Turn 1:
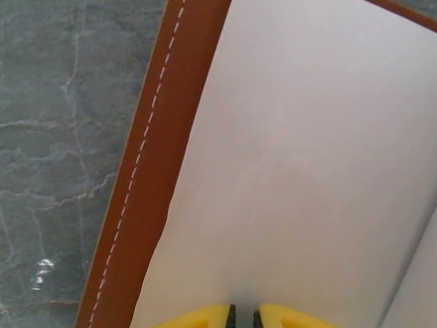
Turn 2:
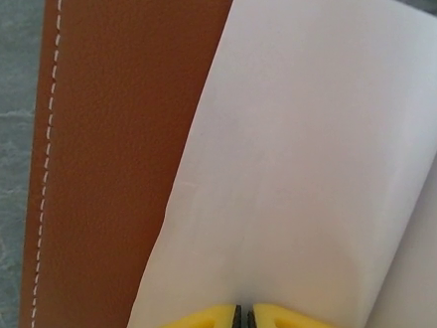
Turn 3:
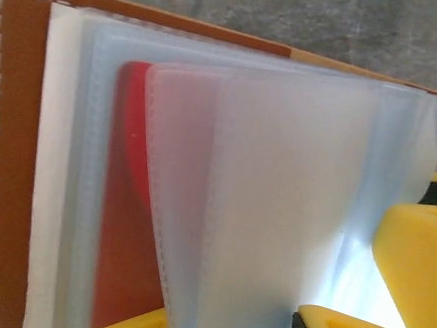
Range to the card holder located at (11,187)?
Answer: The camera is 76 mm from the card holder located at (11,187).
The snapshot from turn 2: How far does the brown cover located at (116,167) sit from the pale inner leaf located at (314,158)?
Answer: That's roughly 42 mm.
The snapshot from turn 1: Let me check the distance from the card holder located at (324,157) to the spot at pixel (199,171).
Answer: 28 mm
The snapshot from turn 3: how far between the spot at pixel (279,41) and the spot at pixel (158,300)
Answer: Straight line: 67 mm.
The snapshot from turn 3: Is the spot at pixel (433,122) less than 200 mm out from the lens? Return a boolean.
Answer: True
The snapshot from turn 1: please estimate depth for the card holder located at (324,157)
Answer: The depth is 86 mm.
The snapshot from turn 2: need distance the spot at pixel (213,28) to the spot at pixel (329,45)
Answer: Approximately 23 mm.
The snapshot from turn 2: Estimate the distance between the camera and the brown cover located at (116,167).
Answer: 85 mm from the camera.
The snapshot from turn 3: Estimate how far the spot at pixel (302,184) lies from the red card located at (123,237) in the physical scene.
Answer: Just about 43 mm.
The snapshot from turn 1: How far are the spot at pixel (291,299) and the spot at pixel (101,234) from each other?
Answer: Around 48 mm.
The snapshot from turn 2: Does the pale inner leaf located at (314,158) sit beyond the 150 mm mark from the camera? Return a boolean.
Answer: False
